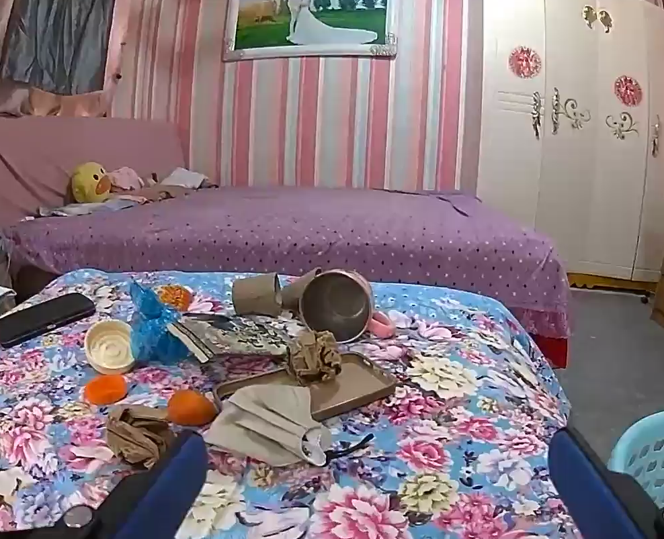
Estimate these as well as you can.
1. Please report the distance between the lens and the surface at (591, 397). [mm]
Roughly 1149 mm.
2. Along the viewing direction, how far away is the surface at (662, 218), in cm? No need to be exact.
Roughly 216 cm.
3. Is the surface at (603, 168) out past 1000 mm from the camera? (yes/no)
Yes.
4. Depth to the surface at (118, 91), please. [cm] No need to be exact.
Roughly 236 cm.
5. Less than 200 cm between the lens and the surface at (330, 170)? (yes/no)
No.
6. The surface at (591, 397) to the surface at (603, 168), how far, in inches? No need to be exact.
Roughly 68 in.
